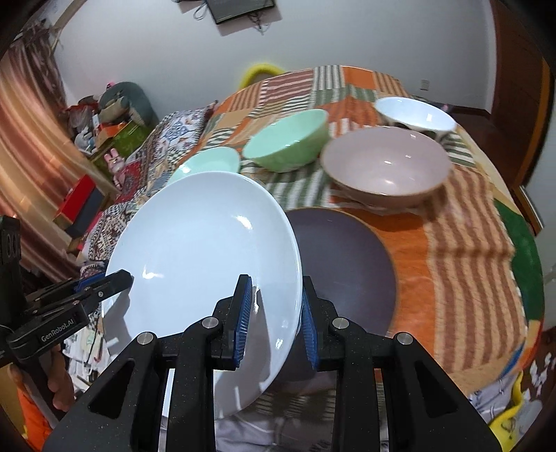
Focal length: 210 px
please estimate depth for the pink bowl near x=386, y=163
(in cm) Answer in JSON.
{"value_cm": 25.0}
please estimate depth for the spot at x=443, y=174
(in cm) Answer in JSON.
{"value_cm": 16.4}
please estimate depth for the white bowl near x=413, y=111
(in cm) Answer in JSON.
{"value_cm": 28.7}
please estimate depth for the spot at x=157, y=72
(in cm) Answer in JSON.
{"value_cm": 111.1}
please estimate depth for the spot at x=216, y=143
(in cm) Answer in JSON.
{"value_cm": 52.3}
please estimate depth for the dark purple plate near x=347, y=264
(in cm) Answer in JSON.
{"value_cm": 18.7}
